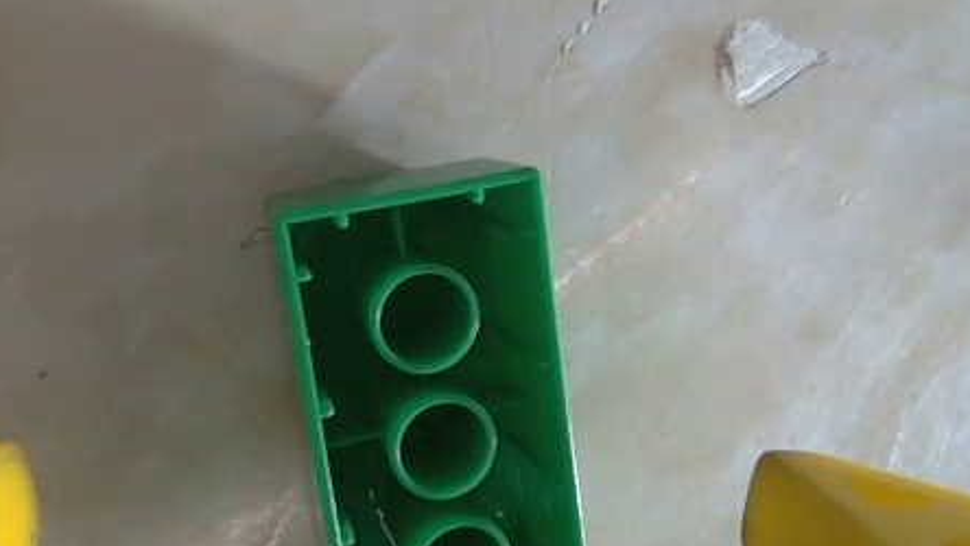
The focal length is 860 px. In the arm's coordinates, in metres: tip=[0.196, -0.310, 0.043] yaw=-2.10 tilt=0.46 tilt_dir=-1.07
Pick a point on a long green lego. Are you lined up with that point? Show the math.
Long green lego: at (413, 274)
Going straight down, the gripper lands at: (364, 447)
Gap right in the picture: about 0.004 m
Gap up in the picture: about 0.022 m
Picture right, in the arm's axes = (cos(yaw), sin(yaw)) = (cos(-2.10), sin(-2.10)) = (-0.505, -0.863)
Picture up, in the arm's axes = (-sin(yaw), cos(yaw)) = (0.863, -0.505)
Move = gap right * picture right + gap up * picture up = 0.004 * (-0.505, -0.863) + 0.022 * (0.863, -0.505) = (0.017, -0.015) m
Goal = tip + move = (0.196, -0.310) + (0.017, -0.015) = (0.213, -0.325) m
Length of the move = sqrt(0.017^2 + (-0.015)^2) = 0.023 m
Lined up (within 0.02 m)? 0.023 >= 0.02, so no
